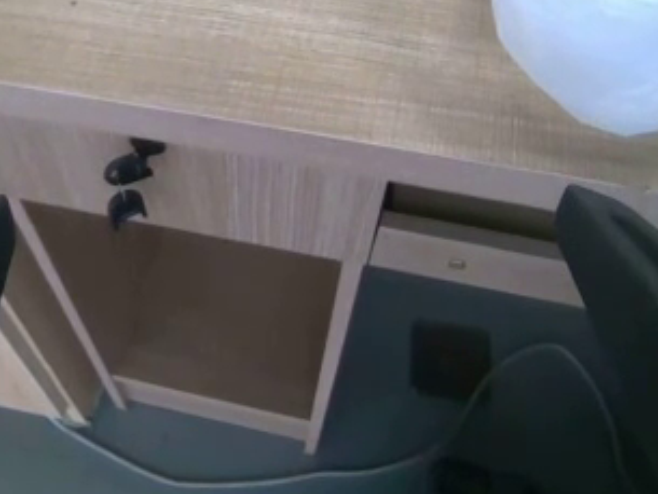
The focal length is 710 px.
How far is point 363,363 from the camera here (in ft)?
3.11

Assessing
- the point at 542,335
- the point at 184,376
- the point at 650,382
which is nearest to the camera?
the point at 650,382

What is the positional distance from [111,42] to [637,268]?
12.08 inches

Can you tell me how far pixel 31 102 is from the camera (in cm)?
33.8

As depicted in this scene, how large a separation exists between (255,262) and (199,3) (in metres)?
0.54

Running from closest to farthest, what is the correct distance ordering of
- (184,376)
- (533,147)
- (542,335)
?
(533,147) < (184,376) < (542,335)

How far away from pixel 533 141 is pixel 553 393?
26.72 inches

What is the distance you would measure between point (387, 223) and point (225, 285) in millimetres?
487

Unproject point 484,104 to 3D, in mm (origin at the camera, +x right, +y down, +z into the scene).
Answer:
(72, -68, 353)

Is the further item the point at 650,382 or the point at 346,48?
the point at 346,48

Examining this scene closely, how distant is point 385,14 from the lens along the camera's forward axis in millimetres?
379

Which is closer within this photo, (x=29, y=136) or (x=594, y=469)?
(x=29, y=136)

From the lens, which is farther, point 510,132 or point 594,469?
point 594,469

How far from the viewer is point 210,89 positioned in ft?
1.12

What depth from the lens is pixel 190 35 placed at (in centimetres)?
35.8

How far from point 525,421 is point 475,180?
0.66 meters

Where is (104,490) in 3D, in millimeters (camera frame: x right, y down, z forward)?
(-276, 300, 827)

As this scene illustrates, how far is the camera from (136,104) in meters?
0.33

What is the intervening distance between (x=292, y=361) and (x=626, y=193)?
0.54 meters

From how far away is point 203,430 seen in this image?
0.88m

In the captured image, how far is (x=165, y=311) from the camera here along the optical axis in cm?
84.1

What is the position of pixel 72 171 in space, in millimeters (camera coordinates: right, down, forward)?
(-158, -46, 410)

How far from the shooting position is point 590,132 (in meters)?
0.35
